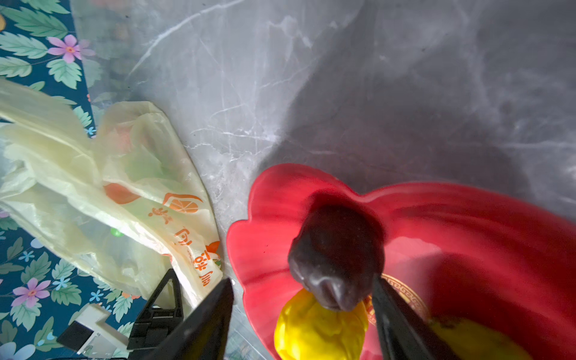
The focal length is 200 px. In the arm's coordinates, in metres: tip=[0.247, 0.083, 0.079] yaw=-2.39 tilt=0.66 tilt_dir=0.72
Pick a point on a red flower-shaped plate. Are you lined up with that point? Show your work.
Red flower-shaped plate: pixel (481, 253)
Where the gripper would land if it went straight down: (310, 274)
Gap right in the picture ≈ 0.065 m
Gap up in the picture ≈ 0.010 m
Picture right, in the arm's axes = (cos(yaw), sin(yaw)) = (cos(-2.39), sin(-2.39)) = (-0.731, -0.683)
Picture up, in the arm's axes = (-sin(yaw), cos(yaw)) = (0.683, -0.731)
Move = gap right × picture right + gap up × picture up = 0.065 × (-0.731, -0.683) + 0.010 × (0.683, -0.731) = (-0.041, -0.052) m
Target = tip + move = (0.247, 0.083) + (-0.041, -0.052) = (0.206, 0.031) m
Length of the move = √((-0.041)² + (-0.052)²) = 0.066 m
Lined up (within 0.02 m)? 0.066 ≥ 0.02, so no
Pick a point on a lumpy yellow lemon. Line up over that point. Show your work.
Lumpy yellow lemon: pixel (316, 333)
Where the gripper would land if it went straight down: (310, 274)
Gap right in the picture ≈ 0.007 m
Gap up in the picture ≈ -0.038 m
Picture right, in the arm's axes = (cos(yaw), sin(yaw)) = (cos(-2.39), sin(-2.39)) = (-0.731, -0.683)
Picture up, in the arm's axes = (-sin(yaw), cos(yaw)) = (0.683, -0.731)
Move = gap right × picture right + gap up × picture up = 0.007 × (-0.731, -0.683) + (-0.038) × (0.683, -0.731) = (-0.031, 0.023) m
Target = tip + move = (0.247, 0.083) + (-0.031, 0.023) = (0.216, 0.106) m
Length of the move = √((-0.031)² + 0.023²) = 0.039 m
Lined up already (within 0.02 m)? 0.039 ≥ 0.02, so no
